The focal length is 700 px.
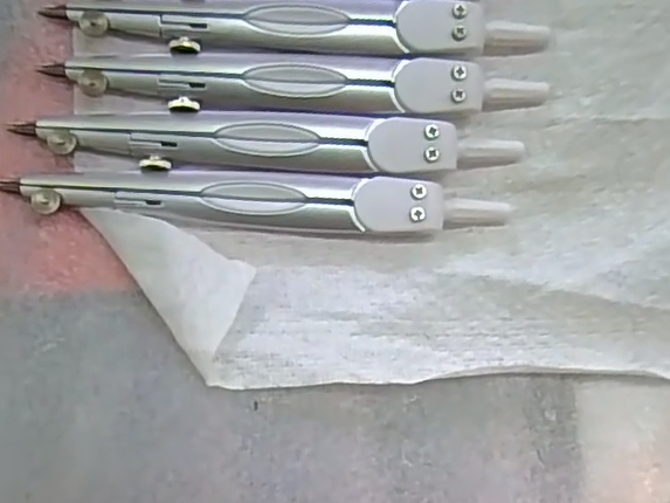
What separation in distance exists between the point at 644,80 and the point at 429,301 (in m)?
0.09

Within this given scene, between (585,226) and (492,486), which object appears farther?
(585,226)

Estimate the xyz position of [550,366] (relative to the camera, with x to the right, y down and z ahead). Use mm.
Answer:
(58, 31, 187)

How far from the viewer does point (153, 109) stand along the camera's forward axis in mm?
182

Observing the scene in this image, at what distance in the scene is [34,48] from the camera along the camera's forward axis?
0.591 ft

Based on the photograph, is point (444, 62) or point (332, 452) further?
point (444, 62)

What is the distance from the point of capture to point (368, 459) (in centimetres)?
16.4

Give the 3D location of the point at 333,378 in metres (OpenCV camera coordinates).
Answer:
(0.000, 0.030, 0.163)

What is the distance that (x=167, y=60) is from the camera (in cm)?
18.1

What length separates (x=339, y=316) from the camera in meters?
0.18

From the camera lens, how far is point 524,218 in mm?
194

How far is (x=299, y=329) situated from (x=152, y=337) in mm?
36

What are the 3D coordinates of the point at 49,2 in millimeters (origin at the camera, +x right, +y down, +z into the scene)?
(-74, -64, 181)

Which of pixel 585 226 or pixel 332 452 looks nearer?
pixel 332 452

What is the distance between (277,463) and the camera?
156 mm

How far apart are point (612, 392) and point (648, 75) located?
89mm

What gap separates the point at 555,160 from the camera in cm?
19.3

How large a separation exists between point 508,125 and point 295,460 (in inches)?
4.18

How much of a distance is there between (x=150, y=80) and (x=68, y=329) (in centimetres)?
6.6

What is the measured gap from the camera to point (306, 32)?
0.18 meters

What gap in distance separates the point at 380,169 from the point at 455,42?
0.128 feet
